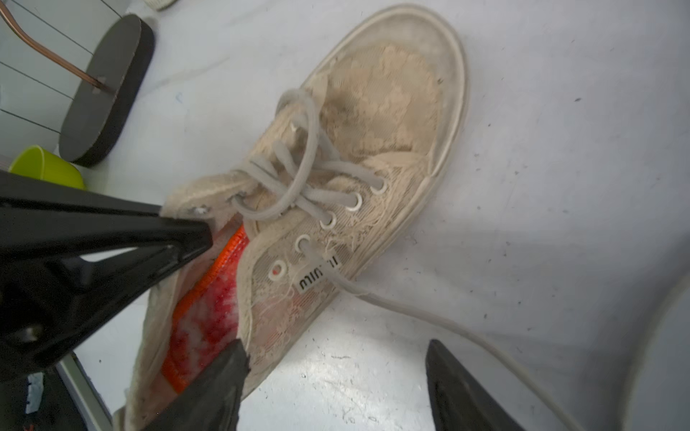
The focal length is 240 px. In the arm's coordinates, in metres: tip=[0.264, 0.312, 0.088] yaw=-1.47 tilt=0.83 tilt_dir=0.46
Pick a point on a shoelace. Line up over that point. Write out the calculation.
Shoelace: pixel (300, 195)
Going straight down, the gripper lands at: (375, 329)
Offset right in the picture ~ -0.019 m
Offset up in the picture ~ 0.063 m
Picture right, in the arm's axes = (cos(yaw), sin(yaw)) = (cos(-1.47), sin(-1.47)) = (0.101, -0.995)
Picture up, in the arm's axes = (-sin(yaw), cos(yaw)) = (0.995, 0.101)
Move = offset right * picture right + offset up * picture up = -0.019 * (0.101, -0.995) + 0.063 * (0.995, 0.101) = (0.061, 0.025) m
Goal = tip + move = (0.264, 0.312) + (0.061, 0.025) = (0.325, 0.337) m
Length of the move = sqrt(0.061**2 + 0.025**2) = 0.066 m
Lined up already (within 0.02 m)? 0.066 >= 0.02, so no
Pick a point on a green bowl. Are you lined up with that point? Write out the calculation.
Green bowl: pixel (54, 166)
Going straight down, the gripper lands at: (375, 329)
Offset right in the picture ~ -0.388 m
Offset up in the picture ~ 0.158 m
Picture right, in the arm's axes = (cos(yaw), sin(yaw)) = (cos(-1.47), sin(-1.47)) = (0.101, -0.995)
Picture up, in the arm's axes = (-sin(yaw), cos(yaw)) = (0.995, 0.101)
Move = offset right * picture right + offset up * picture up = -0.388 * (0.101, -0.995) + 0.158 * (0.995, 0.101) = (0.118, 0.402) m
Goal = tip + move = (0.264, 0.312) + (0.118, 0.402) = (0.382, 0.714) m
Length of the move = sqrt(0.118**2 + 0.402**2) = 0.419 m
Lined up (within 0.02 m)? 0.419 >= 0.02, so no
